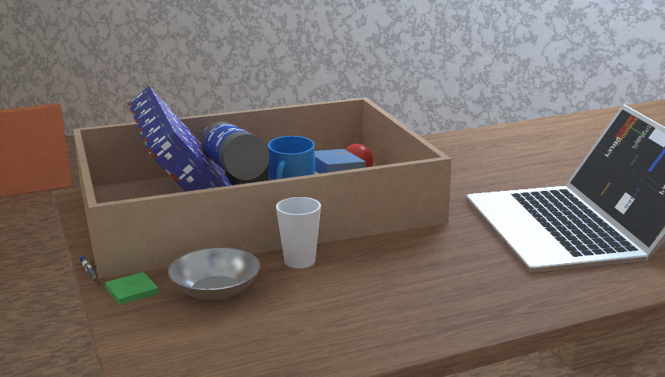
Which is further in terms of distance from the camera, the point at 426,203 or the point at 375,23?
the point at 375,23

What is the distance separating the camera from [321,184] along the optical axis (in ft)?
4.522

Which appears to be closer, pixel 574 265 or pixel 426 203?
pixel 574 265

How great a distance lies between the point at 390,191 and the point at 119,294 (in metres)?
0.474

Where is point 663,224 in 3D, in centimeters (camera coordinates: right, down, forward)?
(52.5, 5.7, 134.0)

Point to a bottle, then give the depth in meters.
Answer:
(235, 150), 1.378 meters

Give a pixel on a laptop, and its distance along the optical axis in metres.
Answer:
[590,204], 1.521 metres

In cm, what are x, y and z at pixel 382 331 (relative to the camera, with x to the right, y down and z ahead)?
(6.8, 19.6, 116.2)

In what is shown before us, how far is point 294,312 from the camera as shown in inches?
47.60

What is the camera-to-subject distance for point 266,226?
1.373m

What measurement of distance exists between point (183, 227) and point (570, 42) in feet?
8.395

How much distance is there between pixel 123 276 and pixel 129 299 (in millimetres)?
83

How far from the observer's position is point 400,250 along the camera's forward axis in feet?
4.556

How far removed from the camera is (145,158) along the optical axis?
5.476 feet

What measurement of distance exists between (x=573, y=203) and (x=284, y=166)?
1.737 feet

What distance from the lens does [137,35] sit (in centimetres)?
436.6

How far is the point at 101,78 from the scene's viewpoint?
4563mm

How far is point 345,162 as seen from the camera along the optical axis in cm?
153.2

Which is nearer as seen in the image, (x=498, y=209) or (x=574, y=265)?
(x=574, y=265)
